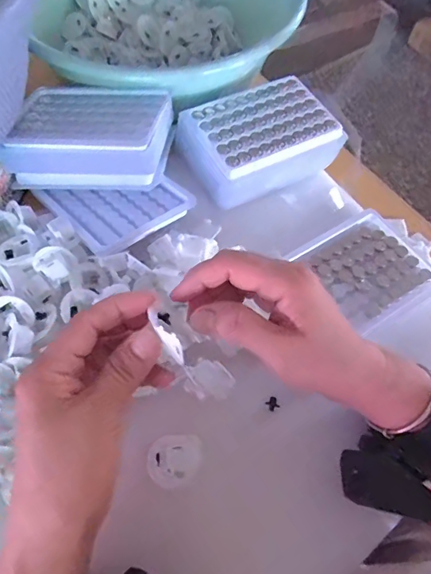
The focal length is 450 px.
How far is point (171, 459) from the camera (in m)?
0.29
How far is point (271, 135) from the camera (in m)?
0.40
